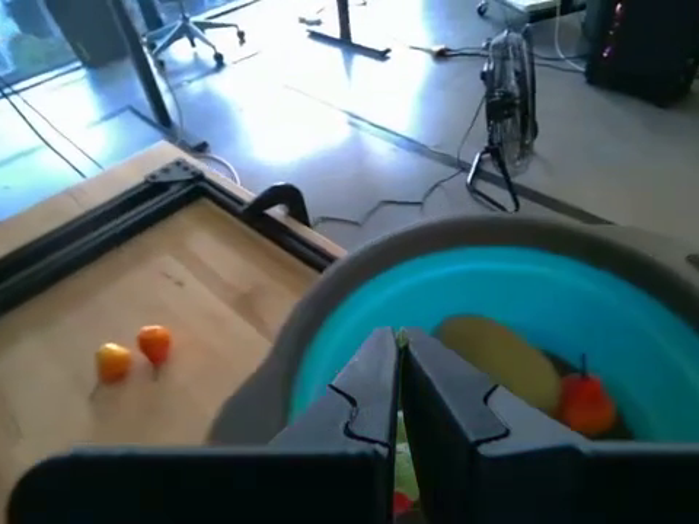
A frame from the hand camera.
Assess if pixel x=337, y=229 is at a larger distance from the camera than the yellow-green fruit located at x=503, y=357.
yes

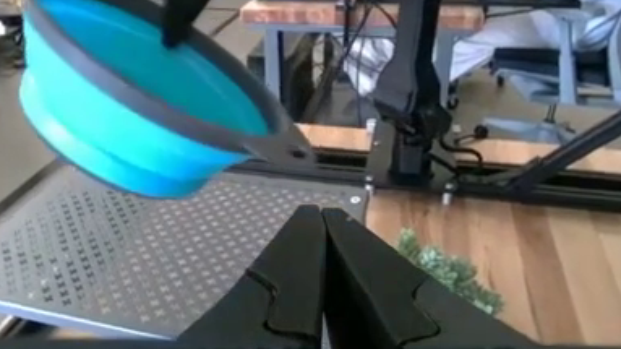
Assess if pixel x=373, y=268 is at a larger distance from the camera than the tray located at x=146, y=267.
no

